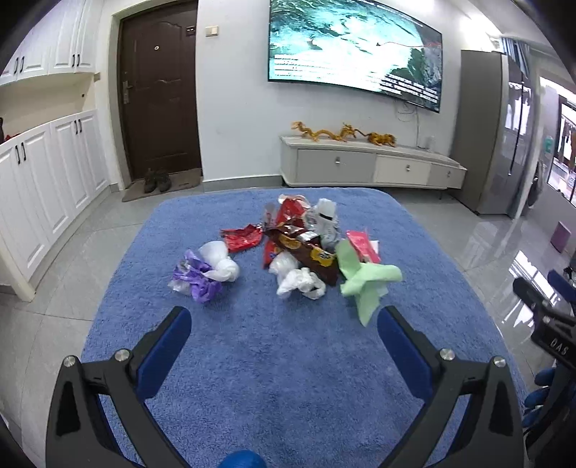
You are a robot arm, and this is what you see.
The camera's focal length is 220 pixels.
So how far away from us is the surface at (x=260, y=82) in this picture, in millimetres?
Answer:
I'd say 1192 mm.
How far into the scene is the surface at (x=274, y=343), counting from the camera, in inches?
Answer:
Looks like 10.2 in.
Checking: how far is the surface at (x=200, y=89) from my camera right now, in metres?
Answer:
Estimated at 1.159 m.
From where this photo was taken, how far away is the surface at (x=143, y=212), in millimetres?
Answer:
About 1400 mm.
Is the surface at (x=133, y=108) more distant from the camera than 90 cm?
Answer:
yes
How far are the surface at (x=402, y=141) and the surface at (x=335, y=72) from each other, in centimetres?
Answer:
approx 87.7 cm
